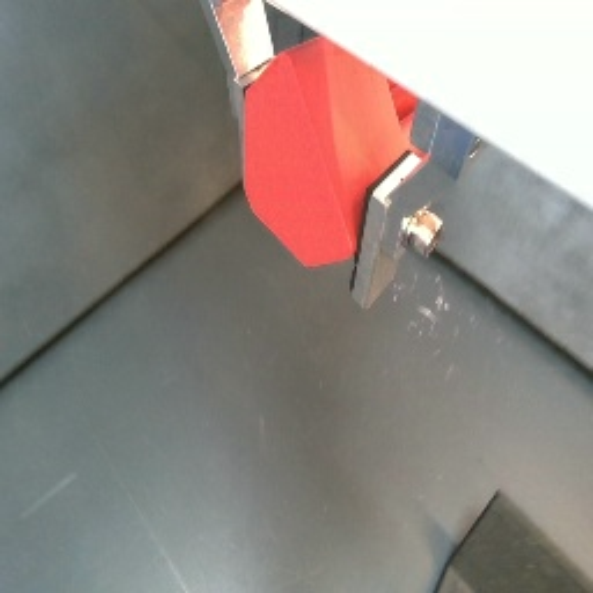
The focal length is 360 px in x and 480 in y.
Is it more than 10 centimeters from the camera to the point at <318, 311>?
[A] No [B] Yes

[B]

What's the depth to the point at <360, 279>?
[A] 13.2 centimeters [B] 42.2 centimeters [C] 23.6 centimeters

[A]

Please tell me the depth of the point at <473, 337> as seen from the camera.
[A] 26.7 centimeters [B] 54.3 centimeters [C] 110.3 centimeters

[A]

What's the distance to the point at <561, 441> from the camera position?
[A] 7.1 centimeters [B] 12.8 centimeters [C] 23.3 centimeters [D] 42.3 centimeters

[C]

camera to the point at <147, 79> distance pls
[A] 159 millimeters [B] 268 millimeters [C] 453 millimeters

[B]

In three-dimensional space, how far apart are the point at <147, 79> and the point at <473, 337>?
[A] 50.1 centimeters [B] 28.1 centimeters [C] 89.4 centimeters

[B]

